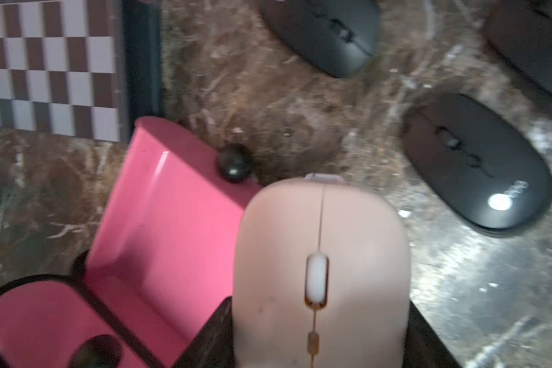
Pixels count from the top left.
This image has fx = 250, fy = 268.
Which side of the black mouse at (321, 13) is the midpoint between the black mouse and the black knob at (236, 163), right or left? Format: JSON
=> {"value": "left"}
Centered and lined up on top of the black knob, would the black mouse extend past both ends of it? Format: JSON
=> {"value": "yes"}
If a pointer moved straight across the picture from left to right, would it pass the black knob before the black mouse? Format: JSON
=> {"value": "yes"}
